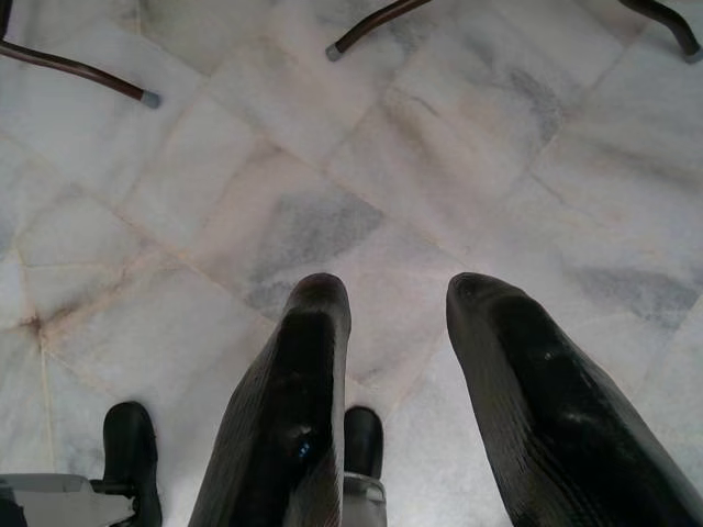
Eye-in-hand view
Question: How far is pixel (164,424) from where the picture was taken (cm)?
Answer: Roughly 66.5cm.

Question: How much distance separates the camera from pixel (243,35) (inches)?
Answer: Pixel (243,35) sits about 32.8in away.

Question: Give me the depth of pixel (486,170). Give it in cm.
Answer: Roughly 73.7cm from the viewpoint.

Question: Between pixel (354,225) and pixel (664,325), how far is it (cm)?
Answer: Somewhere around 50.7cm.

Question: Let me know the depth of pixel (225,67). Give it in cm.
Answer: Close to 81.5cm.

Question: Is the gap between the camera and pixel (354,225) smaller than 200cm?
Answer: yes

